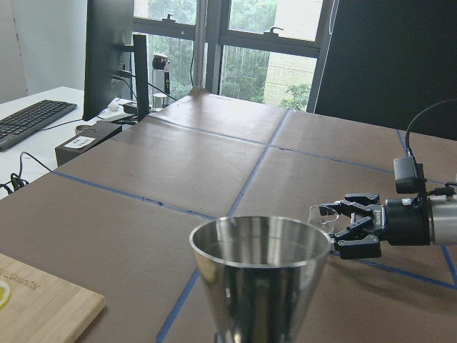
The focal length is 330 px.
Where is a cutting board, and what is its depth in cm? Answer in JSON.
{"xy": [48, 309], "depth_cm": 40.2}
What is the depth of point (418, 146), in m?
1.083
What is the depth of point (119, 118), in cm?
118.9
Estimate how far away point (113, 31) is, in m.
0.937
